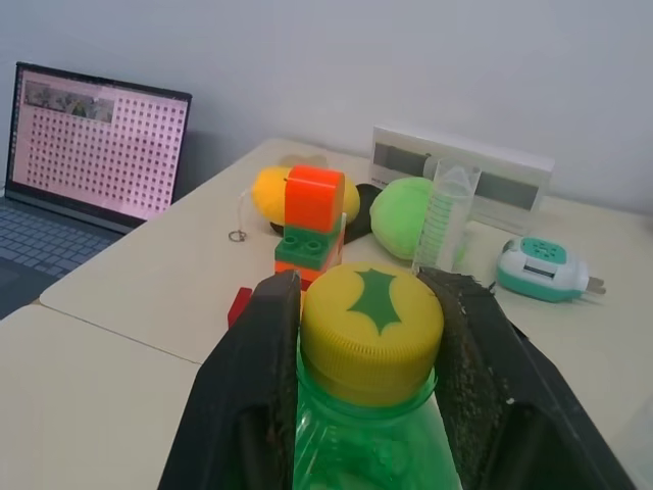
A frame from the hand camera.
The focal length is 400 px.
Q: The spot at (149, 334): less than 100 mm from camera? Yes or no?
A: no
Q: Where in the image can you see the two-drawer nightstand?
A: The camera can't see the two-drawer nightstand from here.
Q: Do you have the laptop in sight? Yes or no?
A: yes
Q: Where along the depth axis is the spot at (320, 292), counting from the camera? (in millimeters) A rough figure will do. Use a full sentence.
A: The spot at (320, 292) appears at a camera distance of 88 mm.
